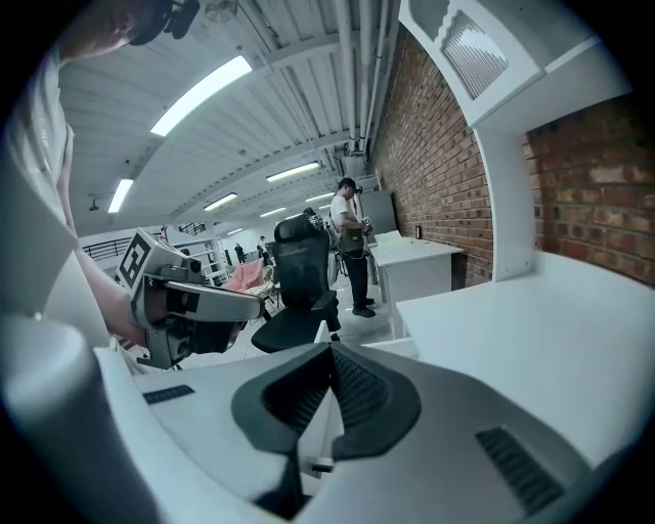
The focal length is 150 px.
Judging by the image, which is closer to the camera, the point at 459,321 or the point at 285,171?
the point at 459,321

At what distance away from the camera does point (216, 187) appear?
3.112 m

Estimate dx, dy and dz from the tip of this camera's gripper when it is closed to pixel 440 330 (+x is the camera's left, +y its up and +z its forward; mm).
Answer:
(-256, -87, 180)

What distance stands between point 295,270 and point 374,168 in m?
3.221

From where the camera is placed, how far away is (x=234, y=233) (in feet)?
14.970

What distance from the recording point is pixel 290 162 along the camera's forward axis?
3133 millimetres

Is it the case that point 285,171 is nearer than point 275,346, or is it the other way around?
point 275,346

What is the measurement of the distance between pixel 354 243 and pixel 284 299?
88.2 centimetres

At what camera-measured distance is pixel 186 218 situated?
153.32 inches

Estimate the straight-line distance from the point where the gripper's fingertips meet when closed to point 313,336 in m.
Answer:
0.813

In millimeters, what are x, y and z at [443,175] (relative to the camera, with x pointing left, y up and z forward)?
(-860, 685, 901)

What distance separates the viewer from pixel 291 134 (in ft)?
7.484

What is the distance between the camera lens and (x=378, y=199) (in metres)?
2.326

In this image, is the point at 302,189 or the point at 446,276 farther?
the point at 302,189

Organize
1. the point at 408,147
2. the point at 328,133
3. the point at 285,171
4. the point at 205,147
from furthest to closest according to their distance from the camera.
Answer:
the point at 285,171 > the point at 328,133 > the point at 205,147 > the point at 408,147

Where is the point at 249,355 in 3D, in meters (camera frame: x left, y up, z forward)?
(0.878, -0.982, 1.467)

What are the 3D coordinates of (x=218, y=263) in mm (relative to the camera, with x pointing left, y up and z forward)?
(3507, 108, 4330)

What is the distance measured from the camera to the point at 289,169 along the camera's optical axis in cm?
307.3

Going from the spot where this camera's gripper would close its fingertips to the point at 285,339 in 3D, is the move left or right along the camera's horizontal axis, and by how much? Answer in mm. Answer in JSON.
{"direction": "left", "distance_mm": 255}

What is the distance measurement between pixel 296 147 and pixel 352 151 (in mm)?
1200

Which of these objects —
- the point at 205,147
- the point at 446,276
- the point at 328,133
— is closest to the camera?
the point at 446,276

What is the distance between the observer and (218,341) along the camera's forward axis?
0.511 feet

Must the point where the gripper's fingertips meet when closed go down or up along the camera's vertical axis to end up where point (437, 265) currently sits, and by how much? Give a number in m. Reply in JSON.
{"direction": "up", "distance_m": 0.062}

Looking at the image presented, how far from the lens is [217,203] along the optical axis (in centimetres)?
356.5

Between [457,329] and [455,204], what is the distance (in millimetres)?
1031

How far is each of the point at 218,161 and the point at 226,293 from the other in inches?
144.33

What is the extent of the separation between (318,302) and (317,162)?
3316 millimetres
